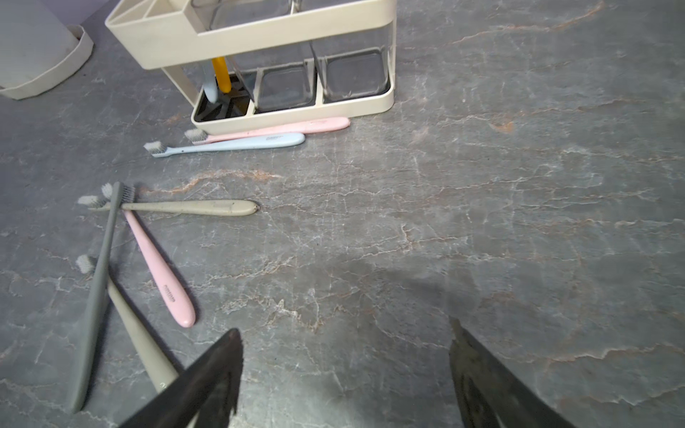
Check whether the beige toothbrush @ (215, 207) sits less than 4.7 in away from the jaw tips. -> No
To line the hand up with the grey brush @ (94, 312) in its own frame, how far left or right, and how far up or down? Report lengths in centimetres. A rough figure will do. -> 21 cm to the left, 7 cm down
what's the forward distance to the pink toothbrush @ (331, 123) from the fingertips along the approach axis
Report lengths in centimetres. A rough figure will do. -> 20 cm
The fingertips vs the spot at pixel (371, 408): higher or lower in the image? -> Higher
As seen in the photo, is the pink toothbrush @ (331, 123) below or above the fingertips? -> Above
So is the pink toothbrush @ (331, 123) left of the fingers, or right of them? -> Left
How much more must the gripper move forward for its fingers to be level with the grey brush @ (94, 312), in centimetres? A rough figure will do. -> 8 cm
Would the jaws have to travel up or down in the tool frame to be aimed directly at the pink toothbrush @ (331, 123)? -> Up
